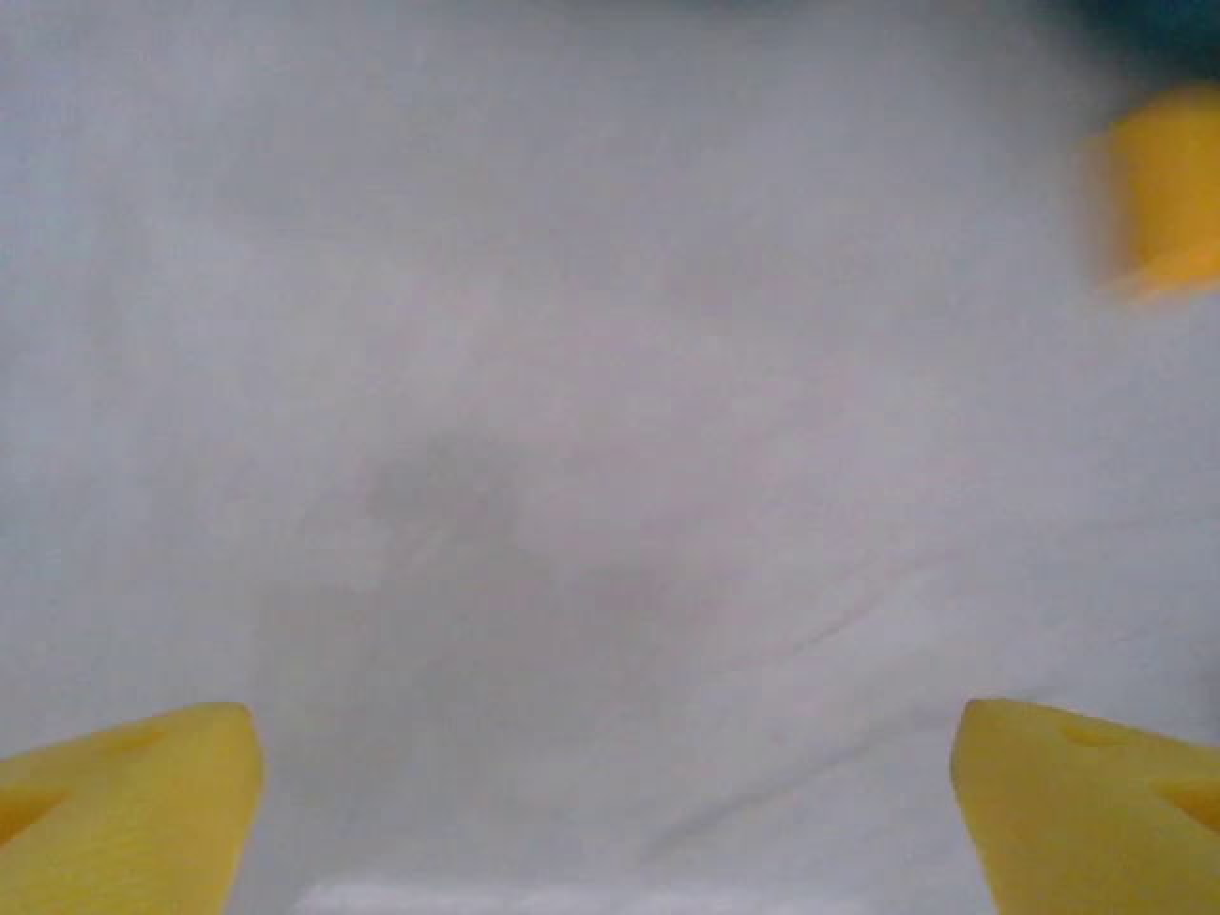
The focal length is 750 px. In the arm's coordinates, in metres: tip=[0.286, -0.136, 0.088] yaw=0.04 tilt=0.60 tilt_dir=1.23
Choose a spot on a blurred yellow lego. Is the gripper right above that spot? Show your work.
Blurred yellow lego: pixel (1163, 191)
Where the gripper would land: (528, 660)
Gap right in the picture ≈ 0.143 m
Gap up in the picture ≈ 0.103 m
Picture right, in the arm's axes = (cos(yaw), sin(yaw)) = (cos(0.04), sin(0.04)) = (0.999, 0.040)
Picture up, in the arm's axes = (-sin(yaw), cos(yaw)) = (-0.040, 0.999)
Move = gap right × picture right + gap up × picture up = 0.143 × (0.999, 0.040) + 0.103 × (-0.040, 0.999) = (0.139, 0.109) m
Goal = tip + move = (0.286, -0.136) + (0.139, 0.109) = (0.425, -0.027) m
Length of the move = √(0.139² + 0.109²) = 0.177 m
Lined up (within 0.02 m)? 0.177 ≥ 0.02, so no
